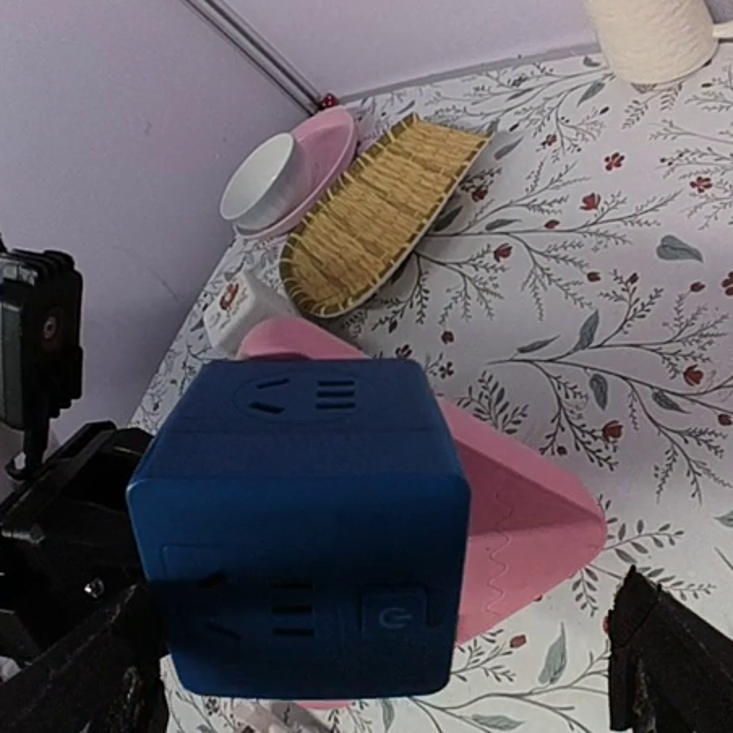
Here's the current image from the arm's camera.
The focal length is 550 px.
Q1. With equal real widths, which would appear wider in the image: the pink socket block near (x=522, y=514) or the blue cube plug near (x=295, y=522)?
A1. The blue cube plug

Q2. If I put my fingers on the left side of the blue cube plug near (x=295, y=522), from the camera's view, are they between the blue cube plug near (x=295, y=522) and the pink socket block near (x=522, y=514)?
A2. No

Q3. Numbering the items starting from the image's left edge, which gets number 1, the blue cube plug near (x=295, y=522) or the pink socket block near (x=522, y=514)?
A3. The blue cube plug

